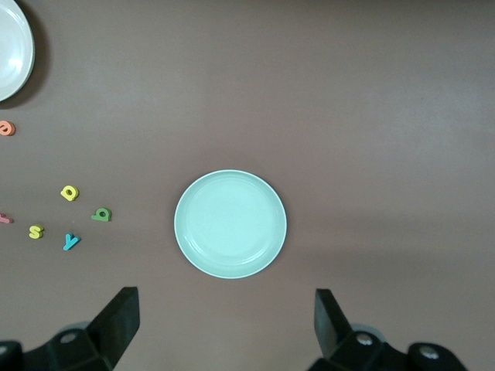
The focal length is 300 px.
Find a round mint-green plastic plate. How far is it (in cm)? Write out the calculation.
Pixel: (230, 219)
Edge pixels: (174, 224), (286, 224)
Span in pixels = 286 − 174 = 112 px
Physical span ≈ 19.9 cm
Distance = focal length × physical span / span in pixels = 300 × 19.9 / 112 = 53.3 cm
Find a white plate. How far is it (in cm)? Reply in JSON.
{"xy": [16, 36], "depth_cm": 50.2}
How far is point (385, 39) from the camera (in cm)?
50.4
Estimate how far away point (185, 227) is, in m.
0.55
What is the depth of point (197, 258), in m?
0.55
